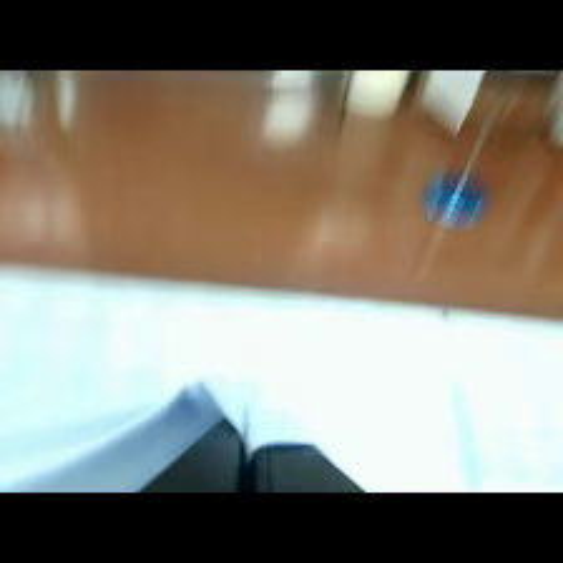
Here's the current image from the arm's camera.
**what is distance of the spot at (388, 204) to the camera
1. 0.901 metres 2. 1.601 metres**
1

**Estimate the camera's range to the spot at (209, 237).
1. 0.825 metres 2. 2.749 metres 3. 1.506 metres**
1

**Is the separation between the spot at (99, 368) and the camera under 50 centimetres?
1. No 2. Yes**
1

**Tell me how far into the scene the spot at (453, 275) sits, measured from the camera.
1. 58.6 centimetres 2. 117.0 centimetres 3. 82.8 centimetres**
3

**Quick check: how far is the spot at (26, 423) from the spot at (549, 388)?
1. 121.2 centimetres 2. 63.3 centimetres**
2

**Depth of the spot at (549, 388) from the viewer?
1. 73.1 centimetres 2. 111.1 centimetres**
1

